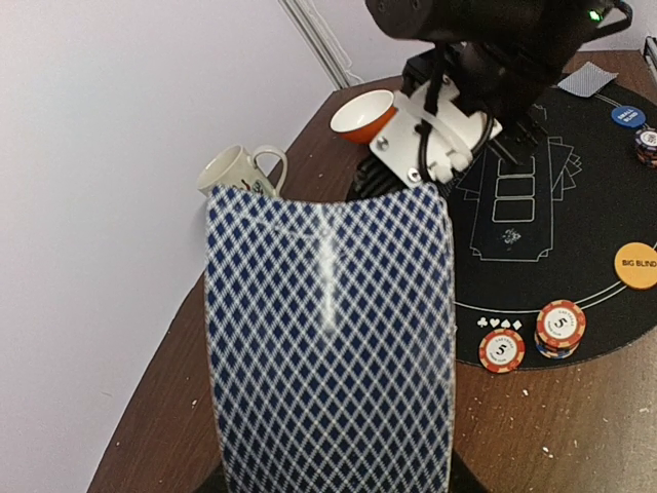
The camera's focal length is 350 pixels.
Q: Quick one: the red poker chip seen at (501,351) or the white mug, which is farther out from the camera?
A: the white mug
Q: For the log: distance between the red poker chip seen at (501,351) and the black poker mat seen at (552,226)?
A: 14.1 cm
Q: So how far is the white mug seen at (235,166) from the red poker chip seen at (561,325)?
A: 42.7 cm
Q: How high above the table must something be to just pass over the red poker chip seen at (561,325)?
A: 3.0 cm
